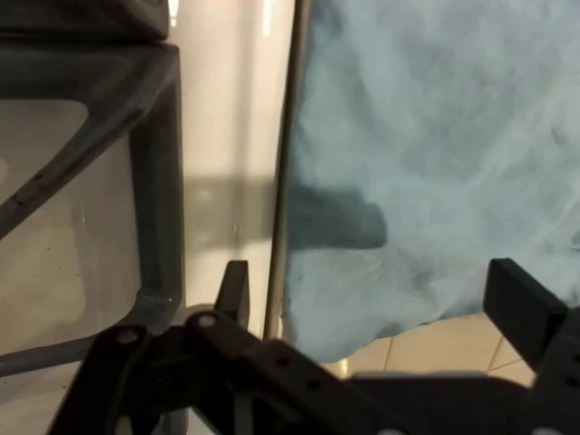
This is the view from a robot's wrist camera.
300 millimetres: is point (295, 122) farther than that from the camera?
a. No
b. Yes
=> a. No
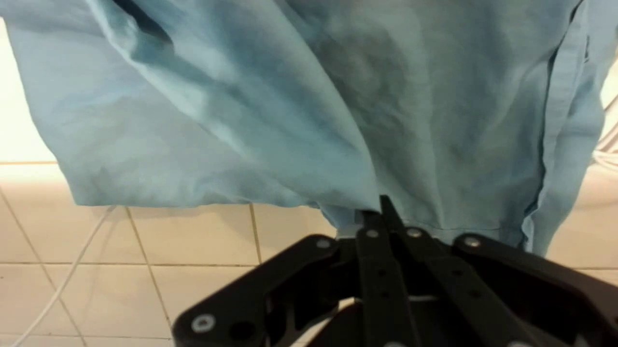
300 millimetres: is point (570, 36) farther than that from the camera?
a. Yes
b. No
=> b. No
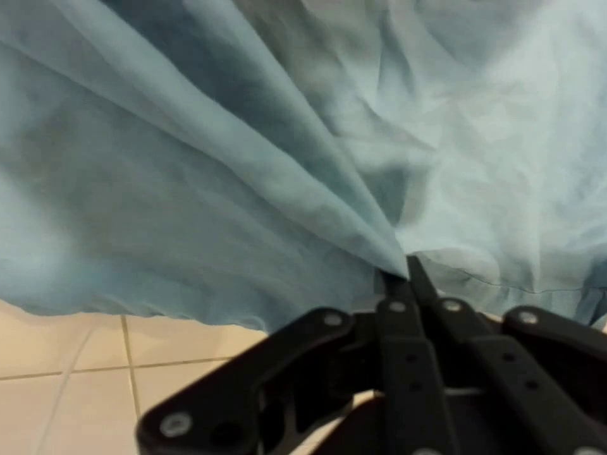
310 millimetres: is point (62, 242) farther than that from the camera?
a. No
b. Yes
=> a. No
